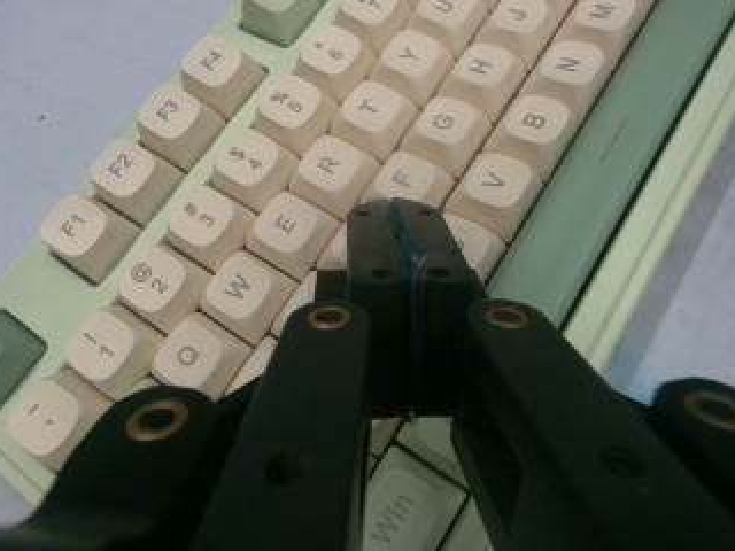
[INFO] the point at x=320, y=168 depth (centimetres): 12
[INFO] 3D dist the keyboard near x=221, y=148 to the point at x=724, y=338 (centimetres): 14
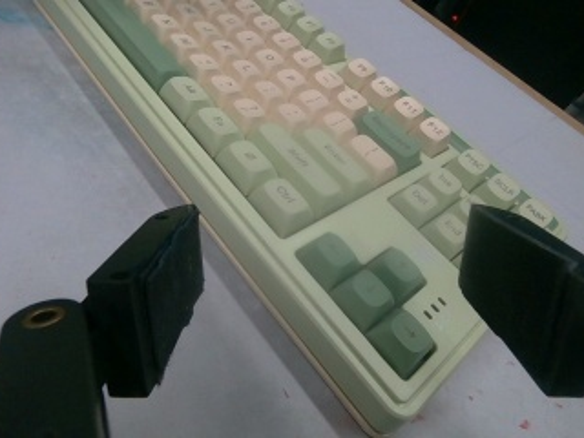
[INFO] the green arrow keys near x=371, y=292 depth (centimetres): 14
[INFO] 3D dist the point at x=218, y=95 to the green arrow keys near x=371, y=292 (centimetres): 11
